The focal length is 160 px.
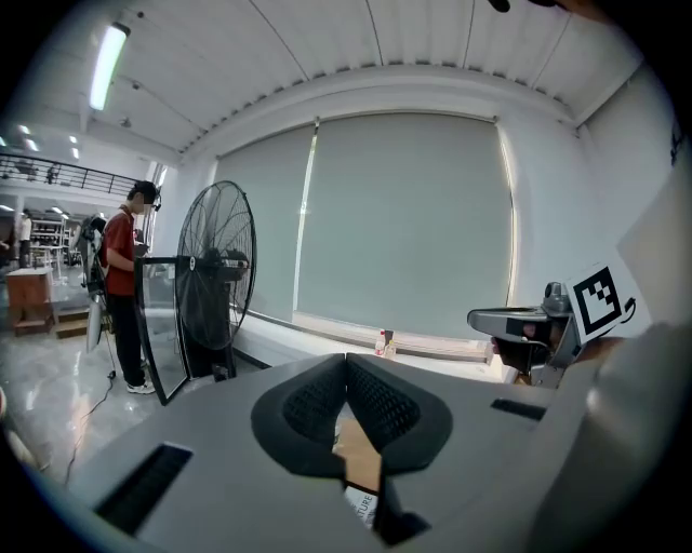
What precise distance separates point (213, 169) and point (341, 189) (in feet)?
8.442

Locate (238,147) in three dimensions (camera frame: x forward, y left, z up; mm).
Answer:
(1915, 1657, 1959)

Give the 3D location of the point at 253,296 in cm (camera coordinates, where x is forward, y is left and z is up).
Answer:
(180.4, 109.0, -28.4)

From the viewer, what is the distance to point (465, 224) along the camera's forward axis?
1.150 metres

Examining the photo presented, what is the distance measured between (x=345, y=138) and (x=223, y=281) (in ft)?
5.667

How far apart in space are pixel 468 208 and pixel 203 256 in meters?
1.849

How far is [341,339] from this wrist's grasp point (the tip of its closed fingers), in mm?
1573

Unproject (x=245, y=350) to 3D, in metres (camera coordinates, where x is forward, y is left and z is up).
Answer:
(1.562, 1.096, -0.865)

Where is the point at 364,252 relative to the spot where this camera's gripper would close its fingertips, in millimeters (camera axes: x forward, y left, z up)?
(1287, -164, 231)

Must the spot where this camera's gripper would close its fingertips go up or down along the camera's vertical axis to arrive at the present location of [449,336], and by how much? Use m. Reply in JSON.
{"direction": "down", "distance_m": 0.484}

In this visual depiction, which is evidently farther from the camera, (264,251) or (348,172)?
(264,251)

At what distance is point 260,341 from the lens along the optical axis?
1.484 meters

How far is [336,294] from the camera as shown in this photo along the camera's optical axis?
1.474m

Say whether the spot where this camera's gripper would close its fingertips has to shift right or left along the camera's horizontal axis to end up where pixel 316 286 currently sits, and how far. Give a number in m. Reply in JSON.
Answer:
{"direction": "left", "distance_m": 0.279}

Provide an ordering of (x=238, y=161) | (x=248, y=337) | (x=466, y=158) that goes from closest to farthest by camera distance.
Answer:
(x=466, y=158)
(x=248, y=337)
(x=238, y=161)

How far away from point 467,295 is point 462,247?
39.3cm

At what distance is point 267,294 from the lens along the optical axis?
1729mm

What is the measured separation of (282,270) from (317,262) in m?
0.416

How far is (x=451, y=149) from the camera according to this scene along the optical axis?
1145mm

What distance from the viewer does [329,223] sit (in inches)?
58.64

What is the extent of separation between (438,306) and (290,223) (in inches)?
62.99

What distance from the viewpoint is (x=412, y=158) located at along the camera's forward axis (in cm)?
125.4

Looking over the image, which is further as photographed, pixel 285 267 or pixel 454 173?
pixel 285 267

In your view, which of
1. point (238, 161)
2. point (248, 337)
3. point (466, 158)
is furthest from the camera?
point (238, 161)

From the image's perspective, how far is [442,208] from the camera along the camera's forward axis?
1.202m

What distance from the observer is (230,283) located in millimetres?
803

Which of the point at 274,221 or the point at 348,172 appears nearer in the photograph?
the point at 348,172
